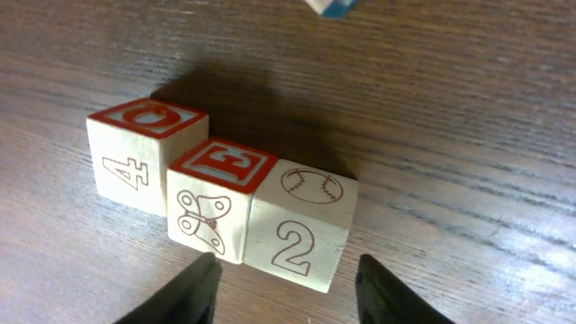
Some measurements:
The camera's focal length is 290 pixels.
Q: Straight-line distance, gripper fingertips to the pale wooden block at 142,131?
1: 10.4 centimetres 2: 17.2 centimetres 3: 3.8 centimetres 4: 6.3 centimetres
A: 4
Q: Is the red-printed end block at 222,162 on the gripper's line, within 5 centimetres?
1: Yes 2: No
A: 1
Q: How far forward until the jaws are level with the red-printed end block at 222,162, in centimeters?
A: 1.9 centimetres
